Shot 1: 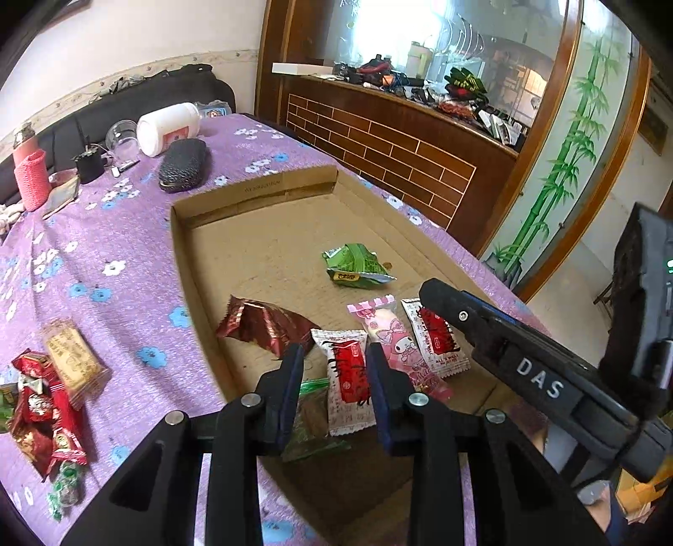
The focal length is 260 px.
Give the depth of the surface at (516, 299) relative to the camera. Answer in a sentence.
The surface at (516, 299) appears at a camera distance of 24.8 cm.

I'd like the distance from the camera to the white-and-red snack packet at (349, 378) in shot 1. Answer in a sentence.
The z-distance from the camera to the white-and-red snack packet at (349, 378) in shot 1 is 14.9 cm.

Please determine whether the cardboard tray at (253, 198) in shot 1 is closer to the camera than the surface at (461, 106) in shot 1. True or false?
True

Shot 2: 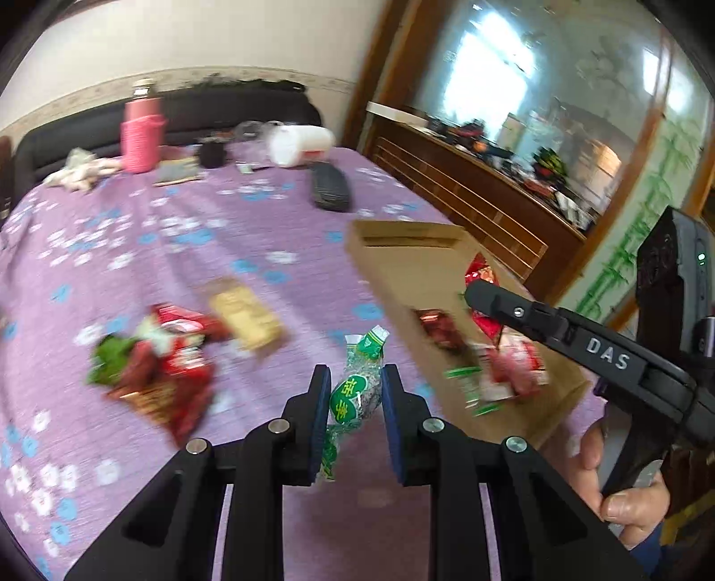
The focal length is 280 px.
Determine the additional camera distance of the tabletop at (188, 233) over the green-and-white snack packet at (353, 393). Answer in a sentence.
Depth-wise, the tabletop at (188, 233) exceeds the green-and-white snack packet at (353, 393) by 16.4 cm.

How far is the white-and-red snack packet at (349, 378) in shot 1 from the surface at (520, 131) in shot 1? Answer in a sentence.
The segment joining the white-and-red snack packet at (349, 378) in shot 1 and the surface at (520, 131) in shot 1 has a length of 84.7 cm.

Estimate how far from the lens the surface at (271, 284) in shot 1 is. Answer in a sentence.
The surface at (271, 284) in shot 1 is at a depth of 21.2 cm.

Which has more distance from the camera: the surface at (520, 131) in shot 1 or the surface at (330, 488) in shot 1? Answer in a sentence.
From the camera's viewpoint, the farther of the surface at (330, 488) in shot 1 and the surface at (520, 131) in shot 1 is the surface at (520, 131) in shot 1.

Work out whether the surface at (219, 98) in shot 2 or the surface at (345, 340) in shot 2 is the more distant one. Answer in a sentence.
Of the surface at (219, 98) in shot 2 and the surface at (345, 340) in shot 2, the more remote from the camera is the surface at (219, 98) in shot 2.

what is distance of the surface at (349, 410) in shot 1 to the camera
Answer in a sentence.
The estimated depth of the surface at (349, 410) in shot 1 from the camera is 13.8 cm.

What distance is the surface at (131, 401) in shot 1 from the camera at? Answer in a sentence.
The estimated depth of the surface at (131, 401) in shot 1 from the camera is 12.5 cm.

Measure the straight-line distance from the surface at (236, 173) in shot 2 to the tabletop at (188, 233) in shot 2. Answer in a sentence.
The segment joining the surface at (236, 173) in shot 2 and the tabletop at (188, 233) in shot 2 has a length of 21.2 cm.

